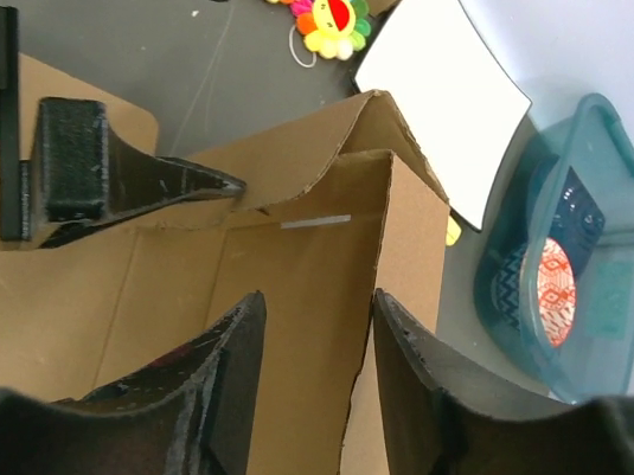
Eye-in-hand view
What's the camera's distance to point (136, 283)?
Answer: Approximately 29.4 centimeters
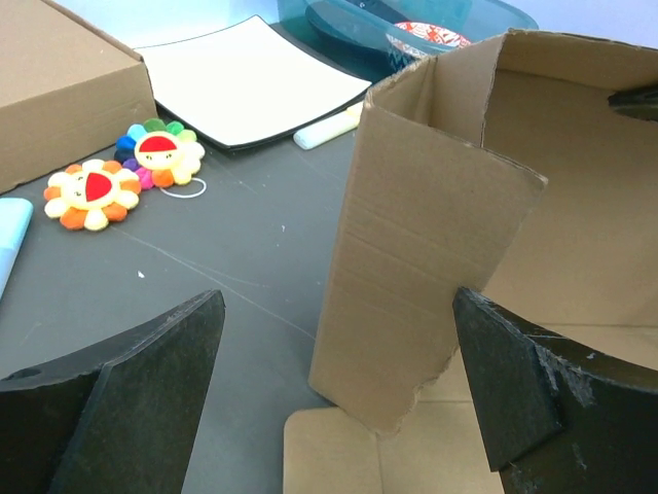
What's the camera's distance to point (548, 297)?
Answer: Approximately 25.7 centimeters
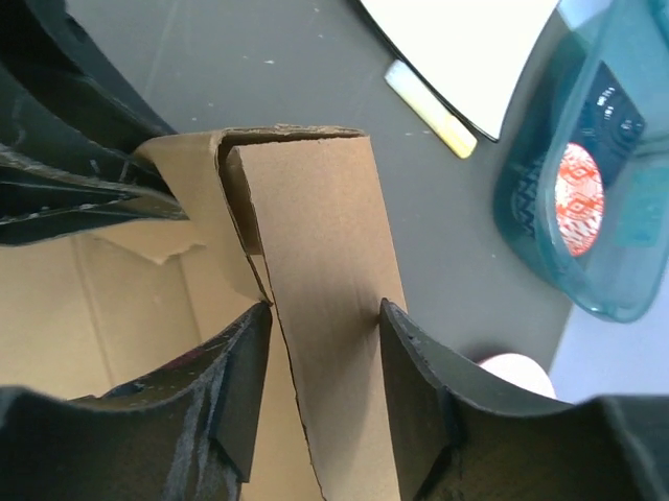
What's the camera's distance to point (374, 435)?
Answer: Approximately 14.6 centimeters
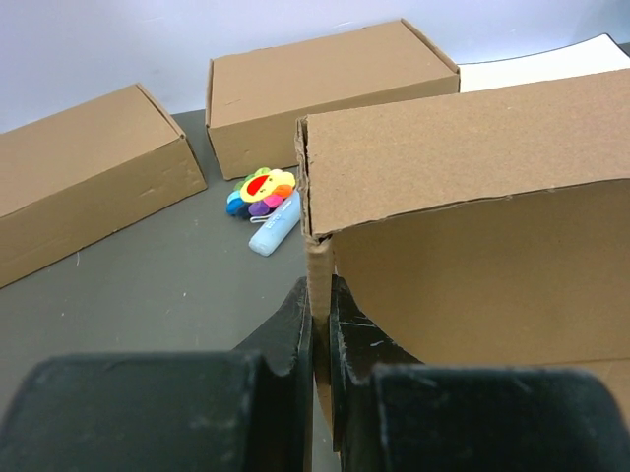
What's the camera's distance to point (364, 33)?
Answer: Approximately 48.7 centimeters
